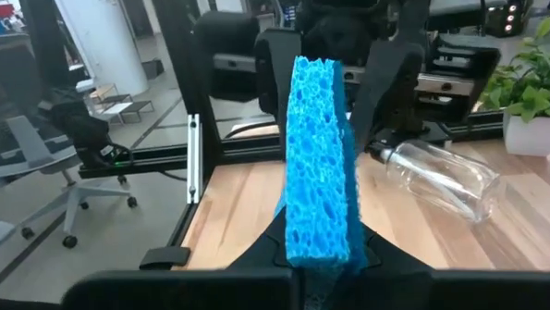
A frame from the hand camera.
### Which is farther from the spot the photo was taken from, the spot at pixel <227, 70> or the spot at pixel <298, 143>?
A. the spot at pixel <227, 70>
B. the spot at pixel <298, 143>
A.

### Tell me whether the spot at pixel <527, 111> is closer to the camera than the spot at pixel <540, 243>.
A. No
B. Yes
A.

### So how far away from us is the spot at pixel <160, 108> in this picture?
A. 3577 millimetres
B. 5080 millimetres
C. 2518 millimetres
A.

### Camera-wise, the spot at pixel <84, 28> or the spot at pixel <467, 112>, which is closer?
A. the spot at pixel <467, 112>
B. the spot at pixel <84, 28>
A.

